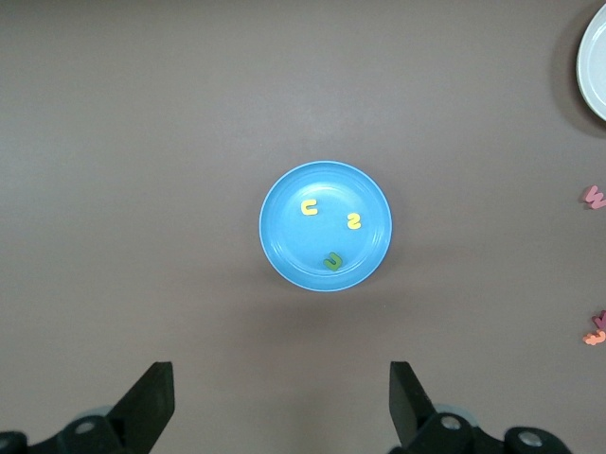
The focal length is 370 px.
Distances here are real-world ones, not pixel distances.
- What's the spatial distance between the point at (78, 409) and the point at (507, 307)?
- 74.6 centimetres
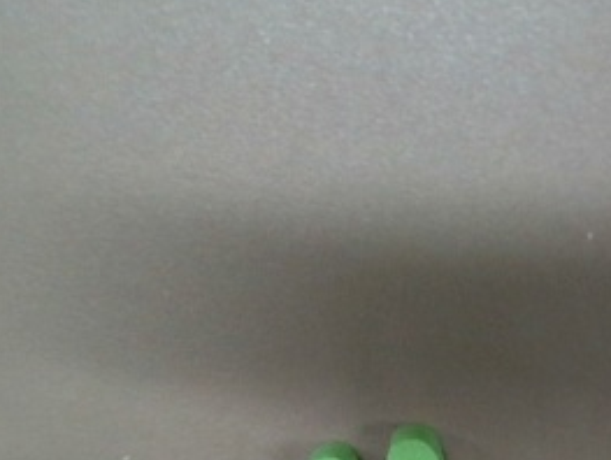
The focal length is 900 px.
- What's the spatial distance between the point at (17, 403) and the point at (259, 94)?
- 7.1 centimetres
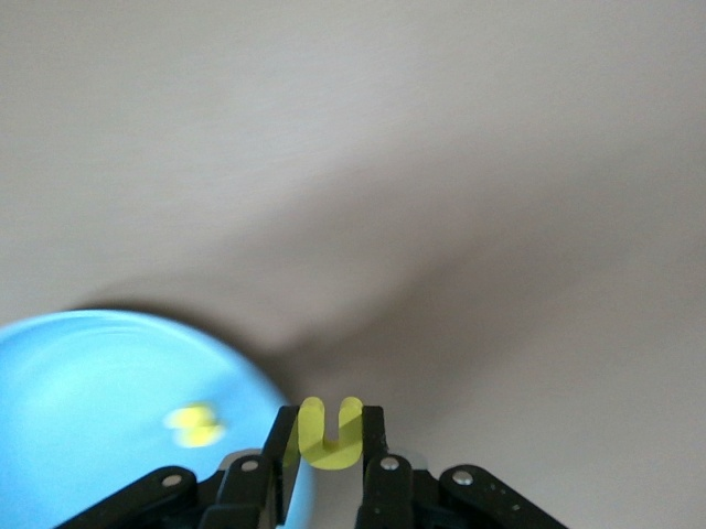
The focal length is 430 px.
- What's the spatial distance between the point at (164, 272) and the point at (409, 344)?
- 14.0 centimetres
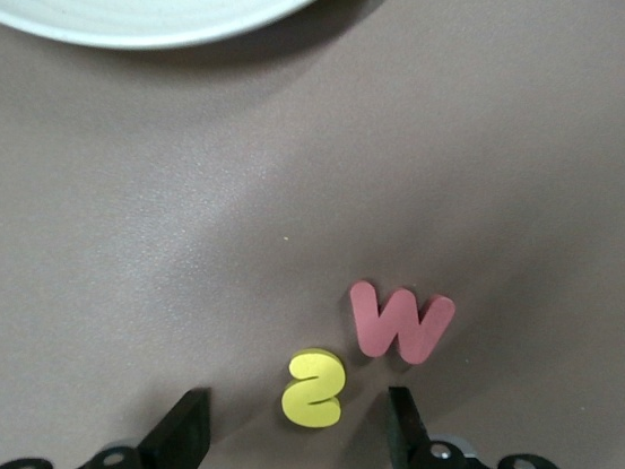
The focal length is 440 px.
- What's the spatial distance between the point at (327, 12) and the point at (313, 217)?
- 7.2 centimetres
